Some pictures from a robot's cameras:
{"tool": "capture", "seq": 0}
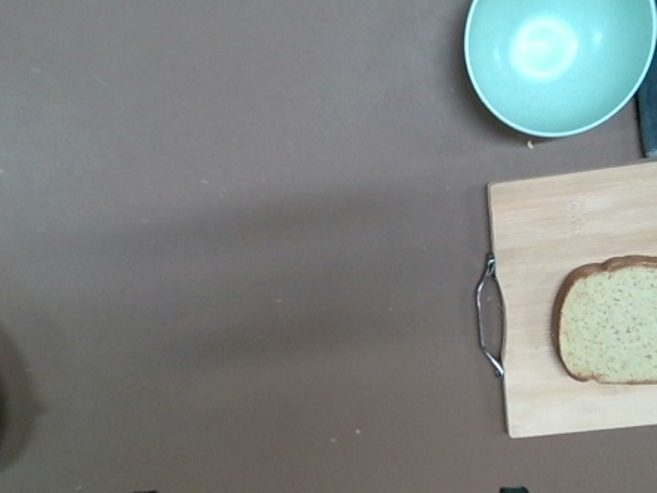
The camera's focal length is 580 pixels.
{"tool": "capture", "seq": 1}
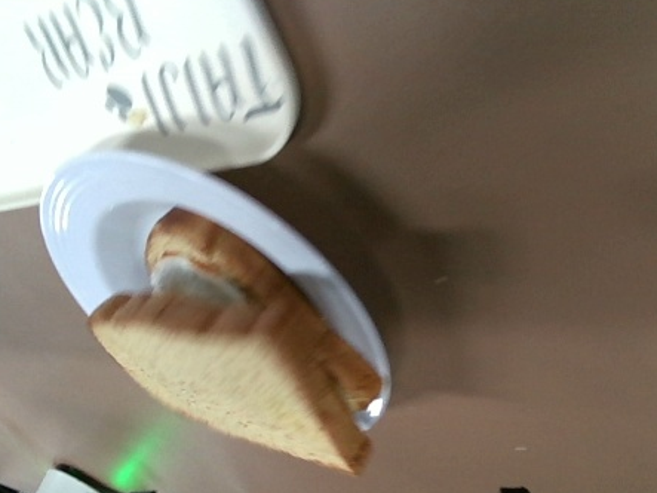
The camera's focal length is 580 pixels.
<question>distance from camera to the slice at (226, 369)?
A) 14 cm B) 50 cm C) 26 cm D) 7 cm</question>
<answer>C</answer>
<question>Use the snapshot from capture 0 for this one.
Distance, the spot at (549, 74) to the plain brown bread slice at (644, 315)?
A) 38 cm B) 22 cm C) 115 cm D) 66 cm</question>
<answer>B</answer>
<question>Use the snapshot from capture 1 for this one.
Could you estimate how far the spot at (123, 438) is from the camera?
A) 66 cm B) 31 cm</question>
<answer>A</answer>
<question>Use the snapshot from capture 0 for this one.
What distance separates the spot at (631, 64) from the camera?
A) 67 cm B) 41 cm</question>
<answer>B</answer>
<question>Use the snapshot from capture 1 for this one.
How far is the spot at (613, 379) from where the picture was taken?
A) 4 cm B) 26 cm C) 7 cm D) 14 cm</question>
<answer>B</answer>
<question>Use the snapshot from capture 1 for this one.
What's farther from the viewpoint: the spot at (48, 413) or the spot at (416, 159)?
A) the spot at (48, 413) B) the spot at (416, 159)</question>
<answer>A</answer>
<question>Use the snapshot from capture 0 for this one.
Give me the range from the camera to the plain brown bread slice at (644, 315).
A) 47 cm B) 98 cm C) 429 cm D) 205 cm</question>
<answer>A</answer>
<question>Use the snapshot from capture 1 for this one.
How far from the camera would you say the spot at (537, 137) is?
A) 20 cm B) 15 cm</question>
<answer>A</answer>
